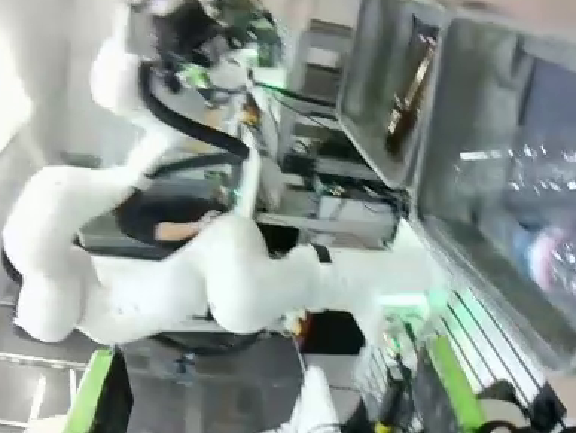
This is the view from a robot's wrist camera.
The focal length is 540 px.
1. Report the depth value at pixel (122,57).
0.65 m
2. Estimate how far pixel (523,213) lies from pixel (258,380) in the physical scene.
3.28 m
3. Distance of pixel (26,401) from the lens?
2.88 m
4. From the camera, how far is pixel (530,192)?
0.50 m
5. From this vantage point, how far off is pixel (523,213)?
0.51 m
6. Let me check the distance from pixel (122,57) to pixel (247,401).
3.09 m
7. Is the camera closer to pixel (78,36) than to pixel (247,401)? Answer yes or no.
No
